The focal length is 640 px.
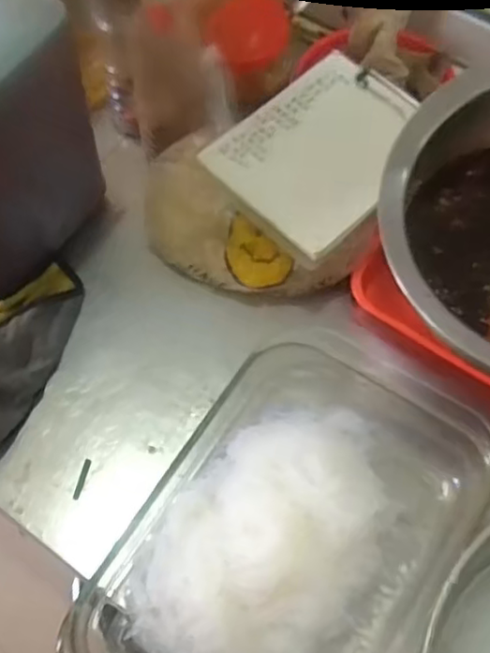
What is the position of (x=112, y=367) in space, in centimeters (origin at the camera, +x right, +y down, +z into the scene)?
(-13.5, 4.2, 64.7)

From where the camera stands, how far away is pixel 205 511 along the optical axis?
0.533 meters

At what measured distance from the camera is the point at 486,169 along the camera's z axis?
0.670 meters

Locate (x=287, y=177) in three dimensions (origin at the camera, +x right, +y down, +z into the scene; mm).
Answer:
(39, -142, 651)

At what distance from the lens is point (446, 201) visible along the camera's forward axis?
65.3 centimetres

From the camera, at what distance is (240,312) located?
67.6cm

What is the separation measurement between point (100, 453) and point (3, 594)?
85.8 centimetres

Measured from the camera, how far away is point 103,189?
0.719 meters

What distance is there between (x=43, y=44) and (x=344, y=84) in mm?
314

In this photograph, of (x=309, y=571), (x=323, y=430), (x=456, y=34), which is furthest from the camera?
(x=456, y=34)

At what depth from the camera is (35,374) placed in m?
0.623

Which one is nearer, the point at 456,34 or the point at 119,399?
the point at 119,399

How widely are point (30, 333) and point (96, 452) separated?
141 mm

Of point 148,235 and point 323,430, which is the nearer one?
point 323,430

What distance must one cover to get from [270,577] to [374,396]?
20.8cm

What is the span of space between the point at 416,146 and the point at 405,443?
0.851ft

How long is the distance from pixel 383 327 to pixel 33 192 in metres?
0.370

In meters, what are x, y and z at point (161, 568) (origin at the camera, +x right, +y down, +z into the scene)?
(-0.070, 0.205, 0.525)

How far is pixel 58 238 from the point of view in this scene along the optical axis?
67.5 centimetres

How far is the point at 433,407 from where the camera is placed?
1.955ft

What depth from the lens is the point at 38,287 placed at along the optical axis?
0.670 metres

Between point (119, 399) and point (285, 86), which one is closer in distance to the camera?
point (119, 399)

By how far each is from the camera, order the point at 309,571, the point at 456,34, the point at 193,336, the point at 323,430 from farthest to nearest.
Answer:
the point at 456,34 > the point at 193,336 > the point at 323,430 > the point at 309,571
